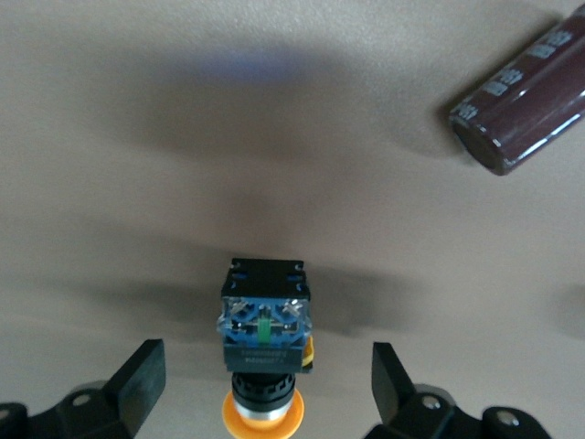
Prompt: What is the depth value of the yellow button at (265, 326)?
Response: around 13.8 cm

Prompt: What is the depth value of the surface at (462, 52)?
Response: around 12.5 cm

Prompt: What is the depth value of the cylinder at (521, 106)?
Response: around 11.0 cm

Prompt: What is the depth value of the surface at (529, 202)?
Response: around 15.1 cm

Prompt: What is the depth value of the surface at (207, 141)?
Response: around 13.4 cm

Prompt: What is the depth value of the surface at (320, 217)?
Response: around 14.9 cm

